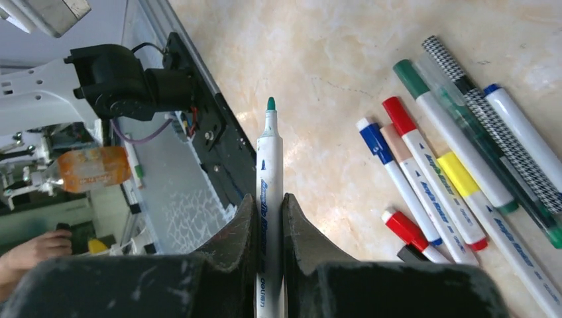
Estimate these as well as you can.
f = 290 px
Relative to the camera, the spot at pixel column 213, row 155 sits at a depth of 434 millimeters.
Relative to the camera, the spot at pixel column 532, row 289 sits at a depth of 176 millimeters.
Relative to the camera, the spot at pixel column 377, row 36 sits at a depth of 223 millimeters.
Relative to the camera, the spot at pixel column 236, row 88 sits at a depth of 373 millimeters.
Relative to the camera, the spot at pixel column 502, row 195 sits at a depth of 175 millimeters.
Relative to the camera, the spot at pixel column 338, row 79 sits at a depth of 256 millimeters.
